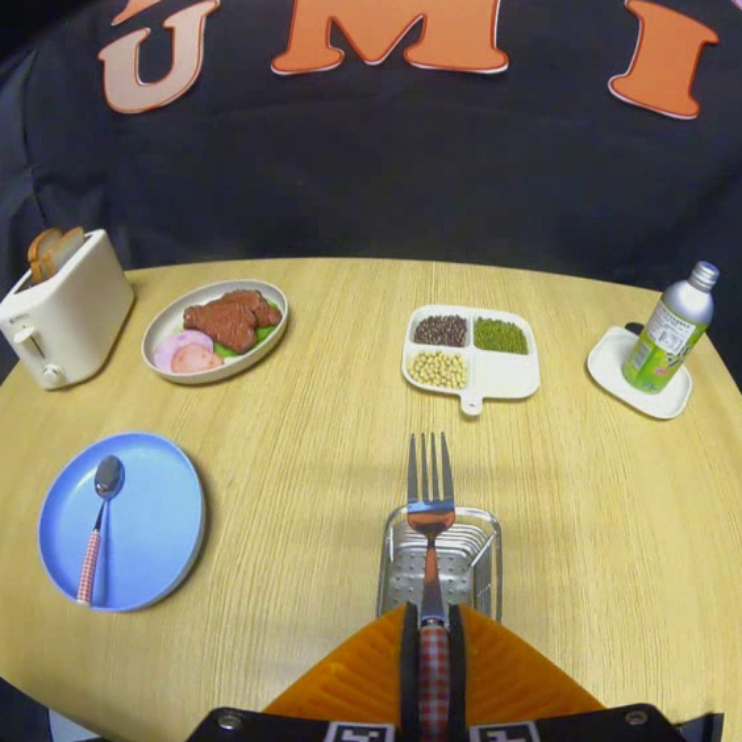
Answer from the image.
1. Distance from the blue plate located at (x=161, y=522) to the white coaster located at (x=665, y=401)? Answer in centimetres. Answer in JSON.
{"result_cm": 56.5}
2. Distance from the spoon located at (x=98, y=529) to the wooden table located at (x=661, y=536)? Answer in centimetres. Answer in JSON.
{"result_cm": 53.9}
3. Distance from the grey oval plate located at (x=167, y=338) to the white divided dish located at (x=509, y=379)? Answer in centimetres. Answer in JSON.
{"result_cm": 44.6}
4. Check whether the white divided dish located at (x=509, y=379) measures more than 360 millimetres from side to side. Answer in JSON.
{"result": false}
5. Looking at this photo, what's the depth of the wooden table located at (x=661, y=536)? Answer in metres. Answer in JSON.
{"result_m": 0.356}
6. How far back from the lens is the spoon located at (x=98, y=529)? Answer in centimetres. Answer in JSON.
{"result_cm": 31.1}
